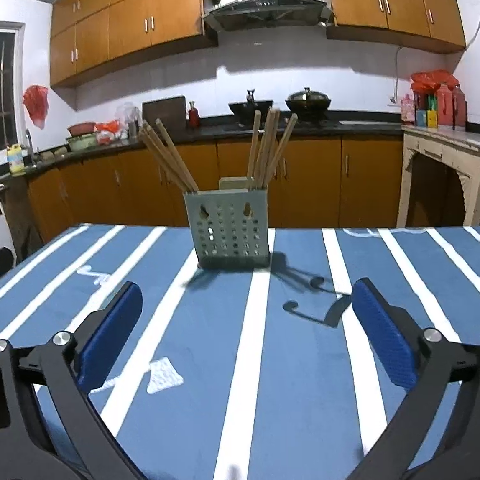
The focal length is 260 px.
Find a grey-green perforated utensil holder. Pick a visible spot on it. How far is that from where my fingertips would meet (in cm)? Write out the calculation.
Where the fingertips would meet: at (249, 280), depth ≈ 12.9 cm
Grey-green perforated utensil holder: at (228, 221), depth ≈ 41.1 cm
Ahead = object depth - fingertip depth = 41.1 - 12.9 = 28.2 cm
Right of the fingertips ≈ -3.2 cm
Down from the fingertips ≈ -1.6 cm
Distance = sqrt(ahead^2 + right^2 + down^2) = sqrt(28.2^2 + (-3.2)^2 + (-1.6)^2) = 28.4 cm
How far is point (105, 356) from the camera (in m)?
0.07
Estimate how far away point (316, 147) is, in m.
1.47
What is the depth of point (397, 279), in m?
0.37
